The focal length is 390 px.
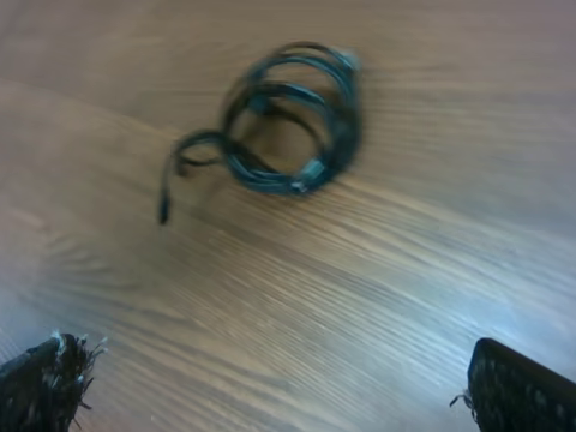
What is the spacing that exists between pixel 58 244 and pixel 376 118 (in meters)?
0.380

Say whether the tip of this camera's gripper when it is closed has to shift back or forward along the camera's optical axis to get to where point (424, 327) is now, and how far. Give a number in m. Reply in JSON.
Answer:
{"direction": "forward", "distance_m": 0.166}

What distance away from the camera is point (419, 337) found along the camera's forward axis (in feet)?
0.851

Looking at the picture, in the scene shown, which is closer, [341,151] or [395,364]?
[395,364]

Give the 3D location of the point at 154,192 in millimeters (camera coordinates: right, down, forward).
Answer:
(-143, -25, 413)

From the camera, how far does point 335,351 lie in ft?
0.912

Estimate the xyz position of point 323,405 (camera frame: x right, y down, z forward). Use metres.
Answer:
(0.024, 0.130, 0.268)

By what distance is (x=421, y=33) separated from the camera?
0.351 meters

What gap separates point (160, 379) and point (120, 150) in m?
0.273

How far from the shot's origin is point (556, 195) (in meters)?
0.258

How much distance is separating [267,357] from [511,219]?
20.0 centimetres

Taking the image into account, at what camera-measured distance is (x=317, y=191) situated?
0.333 metres

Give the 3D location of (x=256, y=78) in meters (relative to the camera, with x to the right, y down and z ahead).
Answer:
(-0.033, -0.144, 0.405)

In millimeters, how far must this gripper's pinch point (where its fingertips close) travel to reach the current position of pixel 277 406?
212

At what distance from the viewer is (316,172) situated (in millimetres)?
324

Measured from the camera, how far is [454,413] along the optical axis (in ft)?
0.776

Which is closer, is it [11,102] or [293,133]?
[293,133]

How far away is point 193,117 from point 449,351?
1.116ft

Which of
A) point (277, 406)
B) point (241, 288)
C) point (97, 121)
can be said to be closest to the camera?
point (277, 406)

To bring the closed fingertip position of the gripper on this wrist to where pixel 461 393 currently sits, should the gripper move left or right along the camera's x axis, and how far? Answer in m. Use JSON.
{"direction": "right", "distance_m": 0.108}

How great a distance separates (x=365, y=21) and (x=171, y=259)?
11.86 inches

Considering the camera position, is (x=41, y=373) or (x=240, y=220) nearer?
(x=41, y=373)

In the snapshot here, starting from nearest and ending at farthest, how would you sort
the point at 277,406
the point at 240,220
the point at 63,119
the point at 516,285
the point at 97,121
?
the point at 516,285
the point at 277,406
the point at 240,220
the point at 97,121
the point at 63,119

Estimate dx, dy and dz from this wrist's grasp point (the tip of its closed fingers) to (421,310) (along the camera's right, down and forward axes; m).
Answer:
(0.092, 0.030, 0.170)

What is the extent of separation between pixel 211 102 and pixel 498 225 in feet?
1.018

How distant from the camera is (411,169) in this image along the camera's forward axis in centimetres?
30.6

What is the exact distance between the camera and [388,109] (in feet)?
1.098
